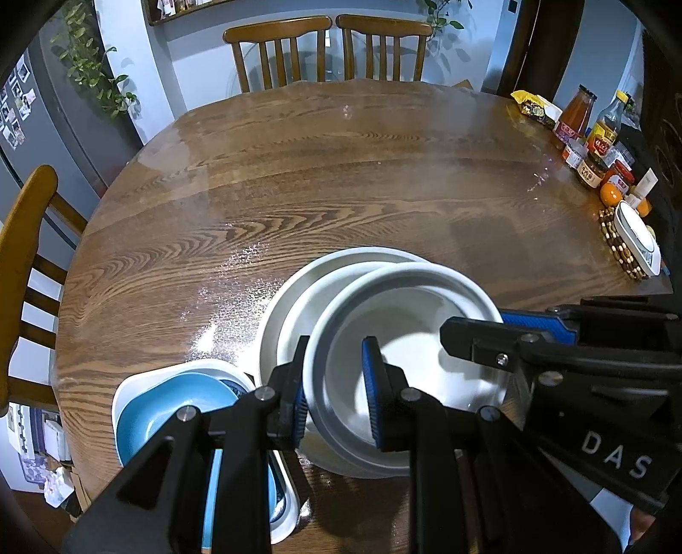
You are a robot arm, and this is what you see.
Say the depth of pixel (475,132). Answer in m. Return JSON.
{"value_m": 0.362}
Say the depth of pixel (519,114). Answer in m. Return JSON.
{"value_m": 0.451}
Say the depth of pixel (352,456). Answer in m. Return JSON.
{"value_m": 0.078}
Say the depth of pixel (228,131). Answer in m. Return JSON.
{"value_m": 0.346}
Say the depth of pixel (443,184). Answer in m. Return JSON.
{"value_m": 0.284}
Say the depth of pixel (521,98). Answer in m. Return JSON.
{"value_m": 0.438}
